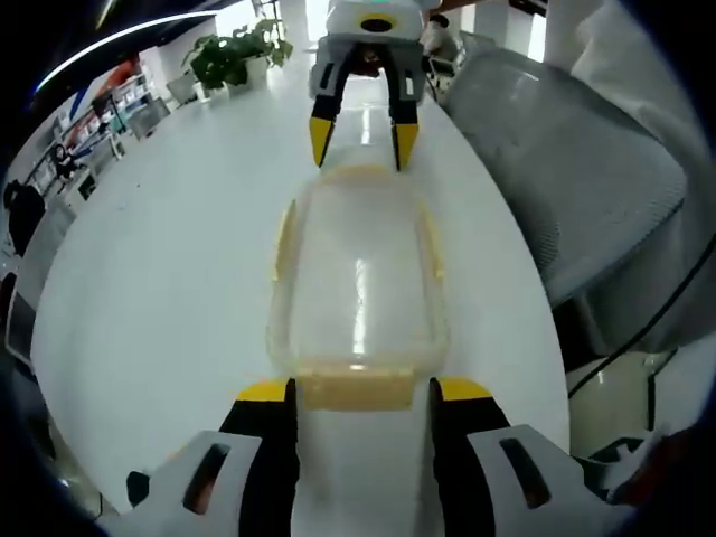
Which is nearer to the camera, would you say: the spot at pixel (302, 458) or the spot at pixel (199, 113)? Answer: The nearer one is the spot at pixel (302, 458).
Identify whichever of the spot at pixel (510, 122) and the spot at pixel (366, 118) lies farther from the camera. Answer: It would be the spot at pixel (366, 118).
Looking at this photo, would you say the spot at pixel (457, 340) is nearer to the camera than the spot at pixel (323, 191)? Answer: Yes
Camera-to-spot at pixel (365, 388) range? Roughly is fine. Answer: It's roughly 5 inches from the lens.
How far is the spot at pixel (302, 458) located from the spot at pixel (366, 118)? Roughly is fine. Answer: It's about 16 inches.
